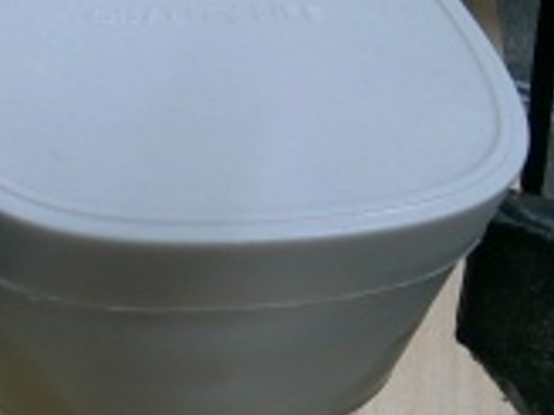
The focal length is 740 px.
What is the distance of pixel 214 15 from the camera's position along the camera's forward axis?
8.6 centimetres

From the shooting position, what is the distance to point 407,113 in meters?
0.082

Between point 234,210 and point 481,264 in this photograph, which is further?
point 481,264

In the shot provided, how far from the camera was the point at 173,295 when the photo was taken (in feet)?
0.231

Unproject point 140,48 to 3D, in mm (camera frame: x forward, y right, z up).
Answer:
(80, -15, 18)

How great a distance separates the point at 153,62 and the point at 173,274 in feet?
0.081

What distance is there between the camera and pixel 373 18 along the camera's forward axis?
3.59 inches

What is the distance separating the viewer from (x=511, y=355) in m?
0.092

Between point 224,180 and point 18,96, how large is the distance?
23 millimetres

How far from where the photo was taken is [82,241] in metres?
0.064

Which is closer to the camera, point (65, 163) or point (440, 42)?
point (65, 163)

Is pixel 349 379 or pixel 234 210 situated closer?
pixel 234 210

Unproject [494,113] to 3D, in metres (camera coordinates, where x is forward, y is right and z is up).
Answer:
(0.084, 0.023, 0.010)

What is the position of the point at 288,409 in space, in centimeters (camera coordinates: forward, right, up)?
(9.1, 0.1, -2.4)

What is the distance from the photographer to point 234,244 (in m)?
0.067

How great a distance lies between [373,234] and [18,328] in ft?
0.124

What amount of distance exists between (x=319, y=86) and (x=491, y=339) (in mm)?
39

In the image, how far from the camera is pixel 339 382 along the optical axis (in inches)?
3.59

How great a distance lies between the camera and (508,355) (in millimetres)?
93
